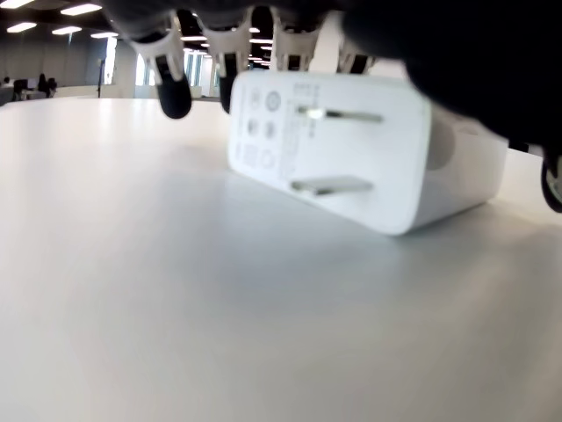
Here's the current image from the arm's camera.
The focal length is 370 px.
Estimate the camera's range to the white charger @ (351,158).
The camera is 68 millimeters from the white charger @ (351,158).
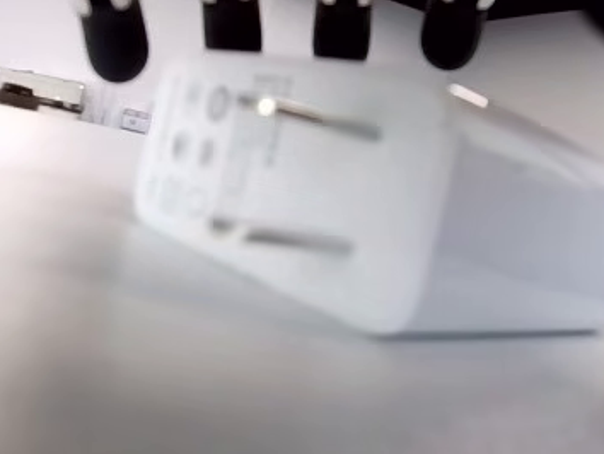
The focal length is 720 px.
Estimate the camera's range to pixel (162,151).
The camera is 119 millimeters from pixel (162,151).
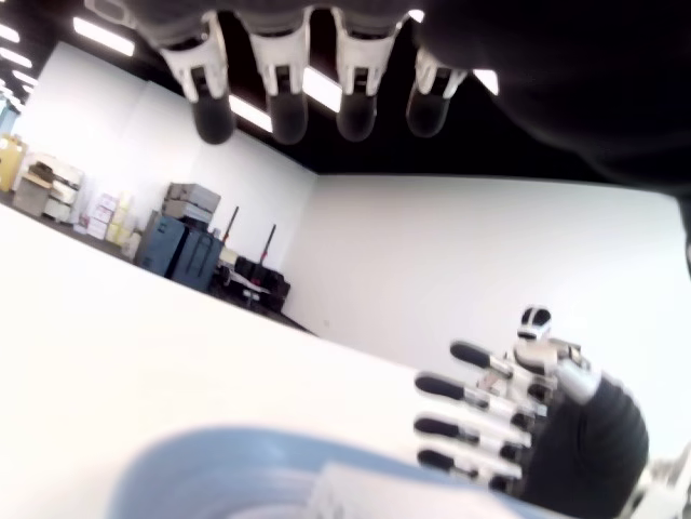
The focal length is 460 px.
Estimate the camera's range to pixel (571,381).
The camera is 183 millimeters from pixel (571,381).
